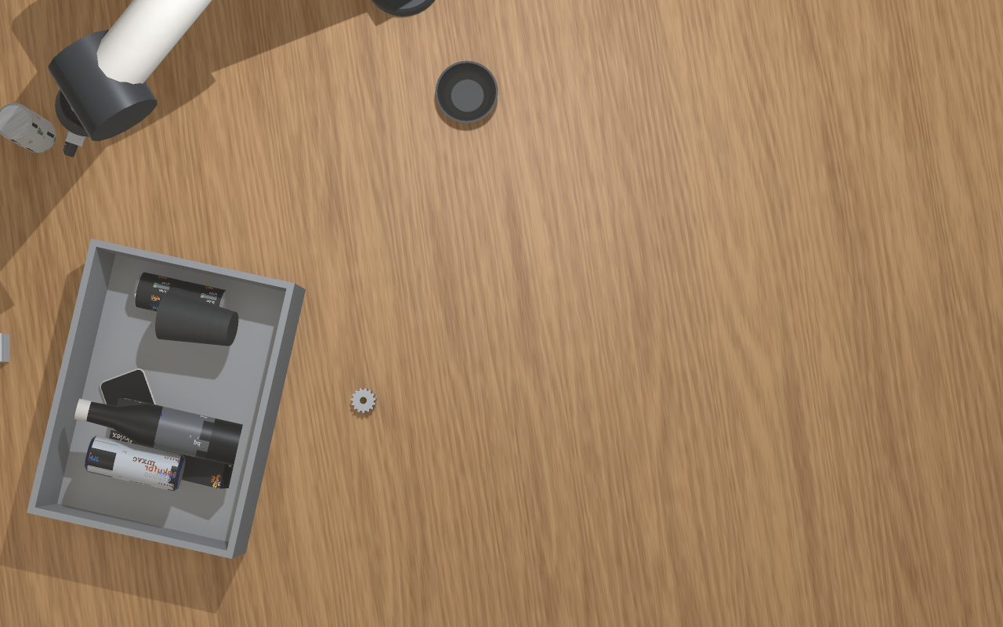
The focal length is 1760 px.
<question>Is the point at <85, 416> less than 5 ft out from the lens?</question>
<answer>No.</answer>
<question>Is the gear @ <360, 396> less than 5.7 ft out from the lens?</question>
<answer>No.</answer>
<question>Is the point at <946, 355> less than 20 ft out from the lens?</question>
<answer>Yes.</answer>
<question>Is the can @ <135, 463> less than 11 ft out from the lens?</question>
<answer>Yes.</answer>
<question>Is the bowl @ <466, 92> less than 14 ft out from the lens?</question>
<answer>Yes.</answer>
